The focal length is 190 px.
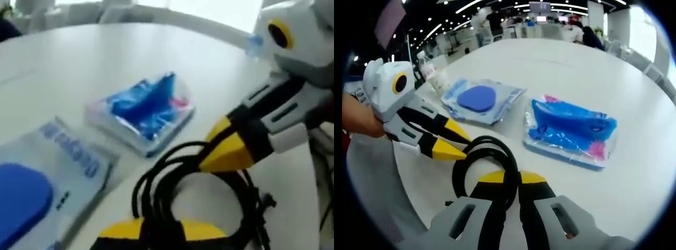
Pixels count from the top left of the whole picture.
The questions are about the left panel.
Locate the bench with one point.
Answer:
(5, 86)

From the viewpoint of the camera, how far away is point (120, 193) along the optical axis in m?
0.147

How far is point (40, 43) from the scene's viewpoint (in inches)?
20.12

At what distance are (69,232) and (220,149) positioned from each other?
0.137m

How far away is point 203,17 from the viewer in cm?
197.6

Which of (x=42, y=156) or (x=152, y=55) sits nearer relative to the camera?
(x=42, y=156)

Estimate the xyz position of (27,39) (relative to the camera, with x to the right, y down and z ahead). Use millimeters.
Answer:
(-607, -399, 582)

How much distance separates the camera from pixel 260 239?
0.119 metres

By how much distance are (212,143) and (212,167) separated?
0.026 metres

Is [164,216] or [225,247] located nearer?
[225,247]

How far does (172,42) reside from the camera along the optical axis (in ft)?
2.559

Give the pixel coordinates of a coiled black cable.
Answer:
[199,198]

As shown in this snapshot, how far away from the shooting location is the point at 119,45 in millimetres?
569

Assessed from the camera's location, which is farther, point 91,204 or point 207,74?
point 207,74

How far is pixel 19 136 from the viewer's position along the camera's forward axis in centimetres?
15.0

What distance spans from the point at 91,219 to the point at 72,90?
0.726ft

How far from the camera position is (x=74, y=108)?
0.761ft

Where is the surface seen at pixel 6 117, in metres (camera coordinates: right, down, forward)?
(-0.221, -0.017, 0.185)

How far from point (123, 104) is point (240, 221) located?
16.5cm
